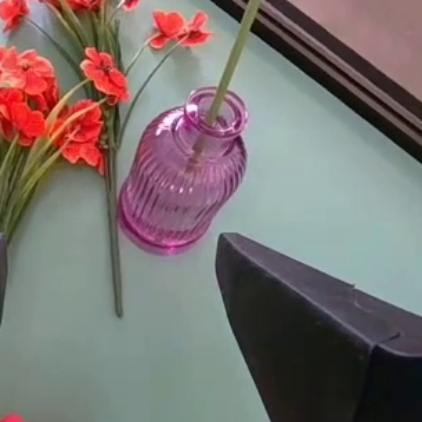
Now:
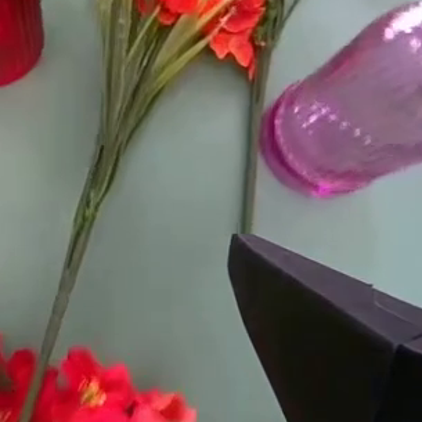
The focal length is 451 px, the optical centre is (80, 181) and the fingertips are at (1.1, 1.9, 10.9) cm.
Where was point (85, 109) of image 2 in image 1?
out of view
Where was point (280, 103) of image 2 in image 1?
[122, 188]
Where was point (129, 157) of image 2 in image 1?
[15, 249]
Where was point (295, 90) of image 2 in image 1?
[129, 177]
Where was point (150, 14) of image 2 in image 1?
[12, 140]
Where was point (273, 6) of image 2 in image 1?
[108, 119]
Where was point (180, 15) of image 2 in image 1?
[35, 138]
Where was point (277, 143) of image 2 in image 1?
[126, 217]
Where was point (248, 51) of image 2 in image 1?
[95, 154]
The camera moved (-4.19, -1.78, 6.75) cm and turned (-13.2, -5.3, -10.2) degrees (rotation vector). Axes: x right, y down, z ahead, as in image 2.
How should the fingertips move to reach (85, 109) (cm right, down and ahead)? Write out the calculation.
In image 1: out of view, so can't triangulate
Depth ≈ 25.3 cm
Right of the camera = (x - centre x) · depth / focal length = (85 - 80) · 25.3 / 451 = 0.3 cm
Down from the camera = (y - centre y) · depth / focal length = (109 - 181) · 25.3 / 451 = -4.0 cm
Offset = (right, down, depth) - fingertips = (0.3, -4.0, 25.3) - (1.1, 1.9, 10.9) = (-0.8, -5.9, 14.4) cm
Is that point where the fingertips would close? no
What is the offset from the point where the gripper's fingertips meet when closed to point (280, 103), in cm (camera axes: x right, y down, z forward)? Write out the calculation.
In image 1: (122, 188)
Lens distortion: small
With the camera's turn undone = (122, 188) rotated by (13.2, 5.3, 10.2) degrees = (173, 94)
Disparity in x = 173 - 280 = -107 px
Pixels from centre = 173 - 80 = 93 px
Depth = (focal length · move right - pixels from centre · move ahead) / disparity = (451 · (-4.19) - 93 · 6.75) / (-107) = (-1889.69 - 627.75) / (-107) = -2517.44 / (-107) = 23.5 cm
Right of the camera = (x - centre x) · depth / focal length = (280 - 80) · 23.5 / 451 = 10.4 cm
Down from the camera = (y - centre y) · depth / focal length = (103 - 181) · 23.5 / 451 = -4.1 cm
Offset = (right, down, depth) - fingertips = (10.4, -4.1, 23.5) - (1.1, 1.9, 10.9) = (9.3, -6.0, 12.6) cm
Is that point where the fingertips would close? no
